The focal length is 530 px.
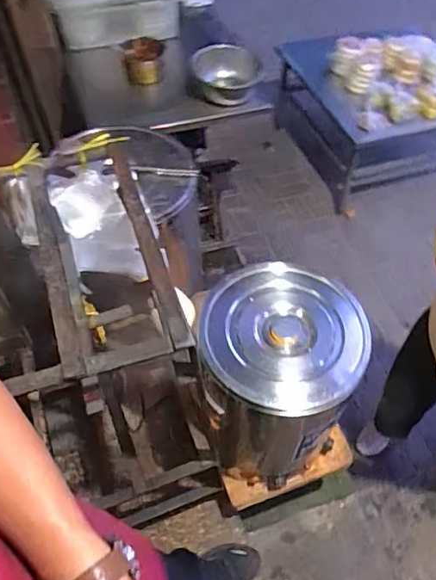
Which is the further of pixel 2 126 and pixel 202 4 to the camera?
pixel 202 4

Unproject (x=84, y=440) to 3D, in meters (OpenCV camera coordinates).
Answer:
(-0.401, 0.463, 1.604)

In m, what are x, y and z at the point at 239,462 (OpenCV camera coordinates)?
(0.061, 0.458, 1.344)

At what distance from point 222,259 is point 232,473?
1.054m

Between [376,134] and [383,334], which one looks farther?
[376,134]

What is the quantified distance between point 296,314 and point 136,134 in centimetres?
76.1

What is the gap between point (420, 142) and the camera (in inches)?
103.20

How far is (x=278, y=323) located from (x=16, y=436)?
0.761 m

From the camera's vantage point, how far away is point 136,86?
1.846 m

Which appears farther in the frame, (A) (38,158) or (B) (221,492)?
(B) (221,492)

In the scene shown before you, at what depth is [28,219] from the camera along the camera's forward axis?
1071mm

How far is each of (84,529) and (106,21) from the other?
5.995ft

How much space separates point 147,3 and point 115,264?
1.007 metres

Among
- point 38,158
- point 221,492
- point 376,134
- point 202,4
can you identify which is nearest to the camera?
point 38,158

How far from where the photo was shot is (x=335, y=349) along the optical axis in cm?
107.4

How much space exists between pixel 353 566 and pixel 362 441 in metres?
0.478

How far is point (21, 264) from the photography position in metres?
1.131

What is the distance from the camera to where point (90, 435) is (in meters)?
1.585

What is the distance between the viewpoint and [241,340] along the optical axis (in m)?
1.089

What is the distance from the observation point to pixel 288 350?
3.547 ft

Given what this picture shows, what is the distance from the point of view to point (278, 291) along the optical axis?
1158 mm

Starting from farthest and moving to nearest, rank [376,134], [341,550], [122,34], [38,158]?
[376,134] > [122,34] > [341,550] > [38,158]

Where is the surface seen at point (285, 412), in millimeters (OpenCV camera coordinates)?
(136, 246, 1014)
